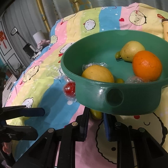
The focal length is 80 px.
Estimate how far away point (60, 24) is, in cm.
41.8
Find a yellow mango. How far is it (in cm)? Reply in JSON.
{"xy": [97, 74], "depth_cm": 11.2}
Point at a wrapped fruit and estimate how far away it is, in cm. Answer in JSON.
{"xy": [136, 80], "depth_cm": 11.2}
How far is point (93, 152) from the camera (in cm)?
8.2
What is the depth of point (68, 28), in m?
0.415
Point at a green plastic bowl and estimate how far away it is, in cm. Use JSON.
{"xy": [141, 98], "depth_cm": 4.6}
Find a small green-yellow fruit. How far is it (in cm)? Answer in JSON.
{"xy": [95, 114], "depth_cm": 10.9}
